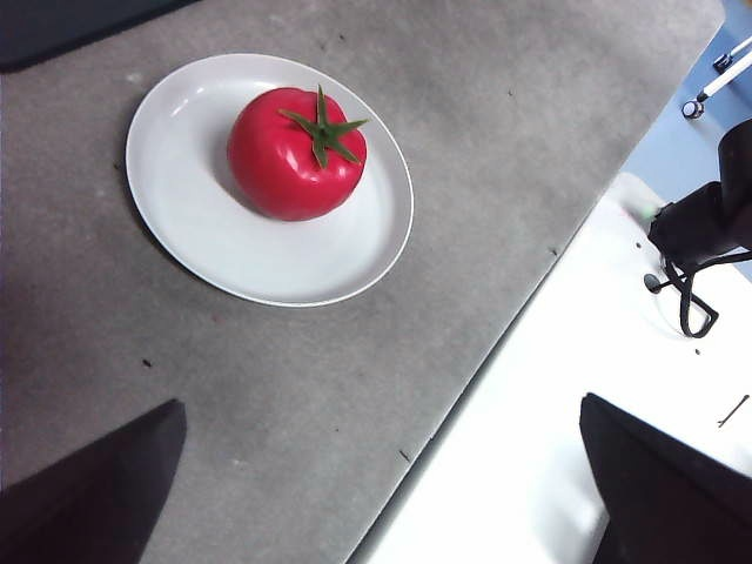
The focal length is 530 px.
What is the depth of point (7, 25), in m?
0.323
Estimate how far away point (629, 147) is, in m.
0.551
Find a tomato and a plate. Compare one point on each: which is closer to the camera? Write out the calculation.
Tomato: at (296, 158), depth ≈ 31.0 cm
Plate: at (320, 261), depth ≈ 35.4 cm
Depths: 31.0 < 35.4
Closer to the camera: tomato
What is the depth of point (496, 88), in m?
0.501
